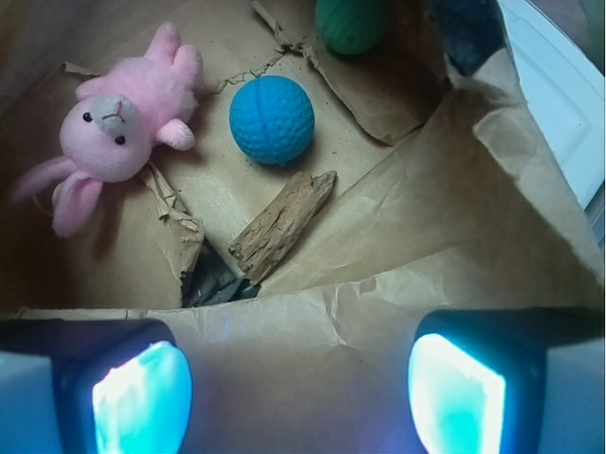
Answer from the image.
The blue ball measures 3.8 centimeters across.
